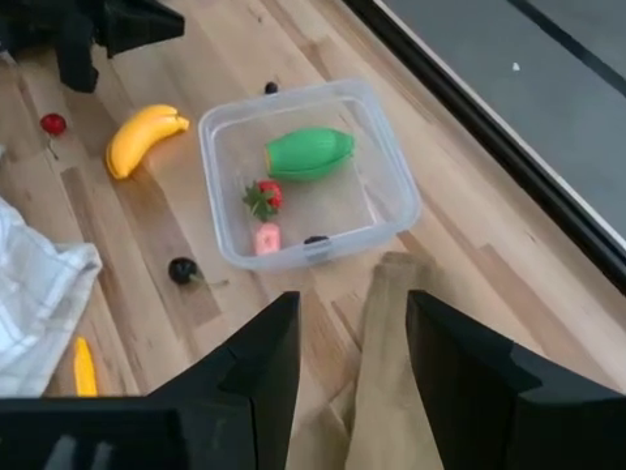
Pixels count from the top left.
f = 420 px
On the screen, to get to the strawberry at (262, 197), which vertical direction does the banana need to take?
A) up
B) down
B
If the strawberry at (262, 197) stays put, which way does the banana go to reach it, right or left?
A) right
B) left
A
